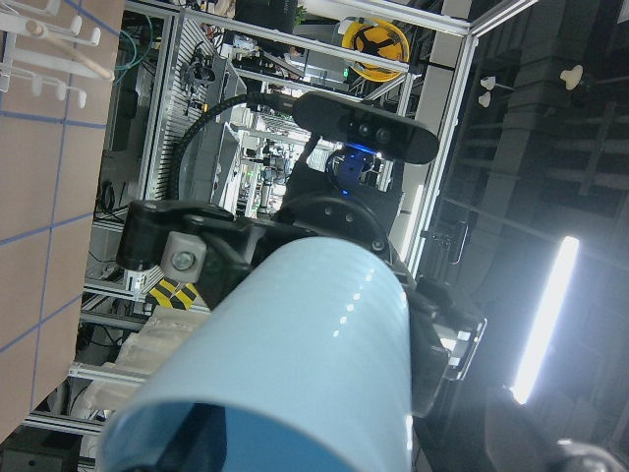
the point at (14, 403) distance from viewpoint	104 centimeters.
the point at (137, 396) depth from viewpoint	9 centimeters.
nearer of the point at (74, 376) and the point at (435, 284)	The point at (435, 284).
